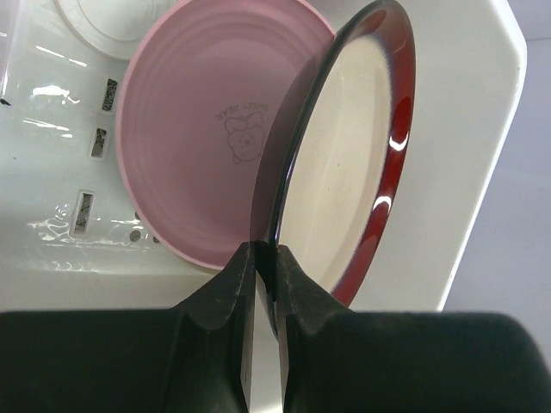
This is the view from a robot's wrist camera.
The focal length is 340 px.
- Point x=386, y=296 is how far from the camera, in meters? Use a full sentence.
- The distance from the camera to point x=386, y=296 is 0.328 m.
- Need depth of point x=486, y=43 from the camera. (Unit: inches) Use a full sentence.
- Point x=486, y=43 is at a depth of 9.8 in.
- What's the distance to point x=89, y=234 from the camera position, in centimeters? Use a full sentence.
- The distance from the camera to point x=89, y=234 is 23.3 cm.
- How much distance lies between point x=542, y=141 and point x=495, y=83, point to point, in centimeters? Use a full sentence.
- The 3D distance between point x=542, y=141 and point x=495, y=83 comes to 44.6 cm.
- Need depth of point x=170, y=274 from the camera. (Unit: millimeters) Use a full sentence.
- Measured from the camera, point x=170, y=274 is 279 mm away.
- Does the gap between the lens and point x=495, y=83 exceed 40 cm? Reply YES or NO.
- NO
